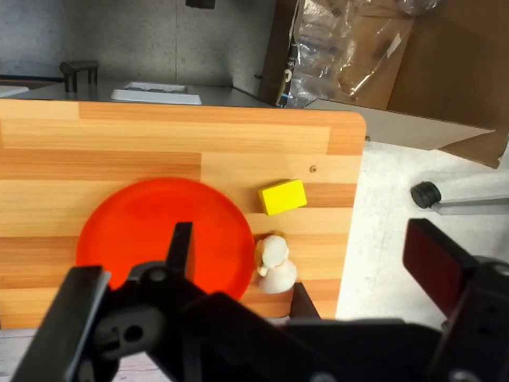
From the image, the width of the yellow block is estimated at 32 mm.
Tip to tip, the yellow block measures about 48 mm.
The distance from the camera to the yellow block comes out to 408 mm.
